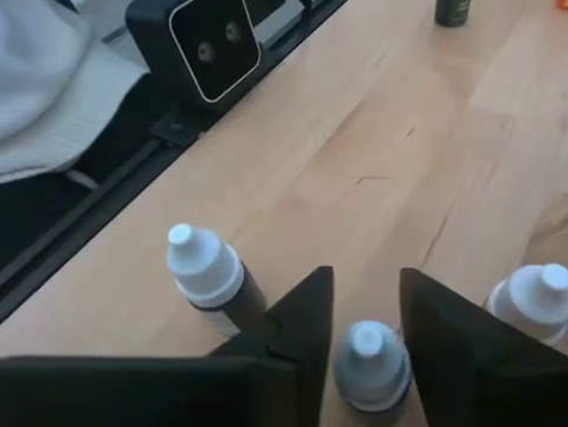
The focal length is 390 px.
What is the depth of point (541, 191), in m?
0.148
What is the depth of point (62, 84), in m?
0.447
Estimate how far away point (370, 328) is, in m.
0.084
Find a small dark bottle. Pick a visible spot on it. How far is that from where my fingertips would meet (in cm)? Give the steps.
Where the fingertips would meet: at (375, 281), depth ≈ 10.9 cm
Small dark bottle: at (217, 285), depth ≈ 10.2 cm
Forward = object depth − fingertip depth = 10.2 − 10.9 = -0.7 cm
Right of the fingertips ≈ -4.2 cm
Down from the fingertips ≈ 0.0 cm
Total distance = √(forward² + right² + down²) = √((-0.7)² + (-4.2)² + 0.0²) = 4.3 cm
